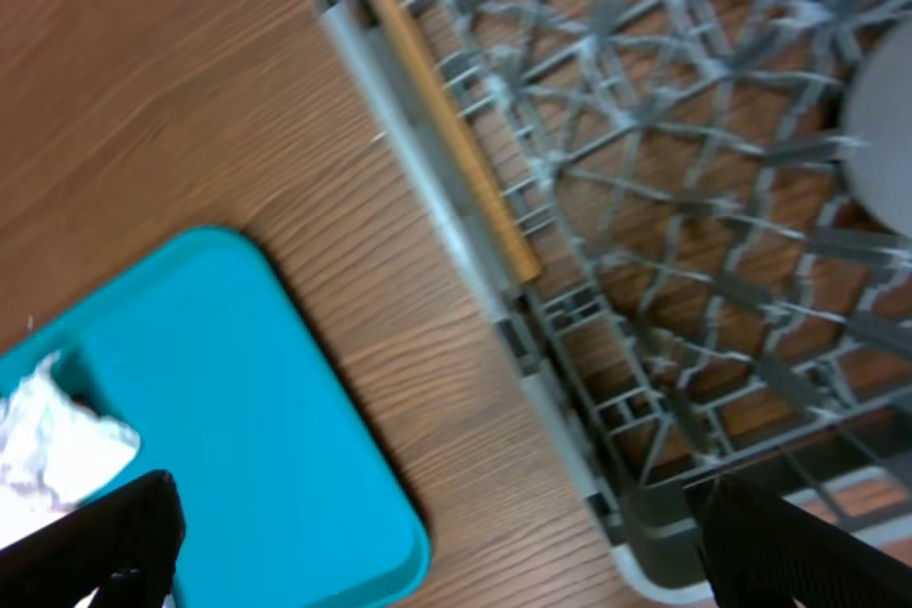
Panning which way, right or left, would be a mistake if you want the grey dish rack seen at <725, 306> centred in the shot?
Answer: left
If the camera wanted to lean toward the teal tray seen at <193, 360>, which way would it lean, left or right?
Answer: left
